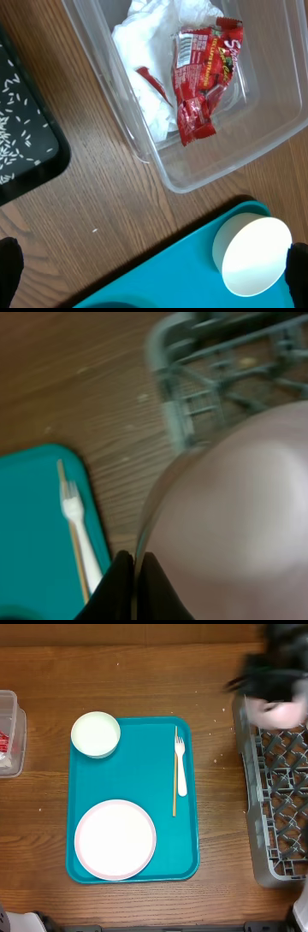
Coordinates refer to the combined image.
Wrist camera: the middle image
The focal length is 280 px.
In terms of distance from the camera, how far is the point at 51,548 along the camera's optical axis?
372mm

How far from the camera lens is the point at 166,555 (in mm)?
128

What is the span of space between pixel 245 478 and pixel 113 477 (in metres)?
0.242

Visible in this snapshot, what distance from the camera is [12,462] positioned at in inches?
14.50

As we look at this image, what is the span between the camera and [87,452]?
0.358m

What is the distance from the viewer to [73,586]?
0.372 metres

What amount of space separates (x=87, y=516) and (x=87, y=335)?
232 millimetres

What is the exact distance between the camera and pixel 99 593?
0.064 m

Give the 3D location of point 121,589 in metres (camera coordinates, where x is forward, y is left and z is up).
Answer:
(0.066, 0.008, -0.030)

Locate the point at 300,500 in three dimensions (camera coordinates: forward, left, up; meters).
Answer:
(0.137, -0.069, -0.016)

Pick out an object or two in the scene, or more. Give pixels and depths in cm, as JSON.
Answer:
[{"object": "white bowl", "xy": [274, 509], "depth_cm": 13.7}]

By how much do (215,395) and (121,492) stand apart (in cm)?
16.5

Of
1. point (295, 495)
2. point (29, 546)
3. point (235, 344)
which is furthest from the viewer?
point (29, 546)

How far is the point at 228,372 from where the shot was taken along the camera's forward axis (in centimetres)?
32.3

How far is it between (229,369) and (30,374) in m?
0.255

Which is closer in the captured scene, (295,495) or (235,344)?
(295,495)

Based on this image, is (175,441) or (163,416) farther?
(163,416)

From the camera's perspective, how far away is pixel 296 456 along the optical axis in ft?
0.431
